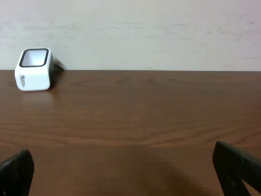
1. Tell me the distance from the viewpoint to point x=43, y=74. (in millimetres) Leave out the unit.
443
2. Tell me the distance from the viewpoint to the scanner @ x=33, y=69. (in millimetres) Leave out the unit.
439
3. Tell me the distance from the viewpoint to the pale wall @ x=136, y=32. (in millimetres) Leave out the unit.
536
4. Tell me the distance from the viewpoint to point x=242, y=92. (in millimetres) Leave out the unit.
493
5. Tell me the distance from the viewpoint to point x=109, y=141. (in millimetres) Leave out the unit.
321
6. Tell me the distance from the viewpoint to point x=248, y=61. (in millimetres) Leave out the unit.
593
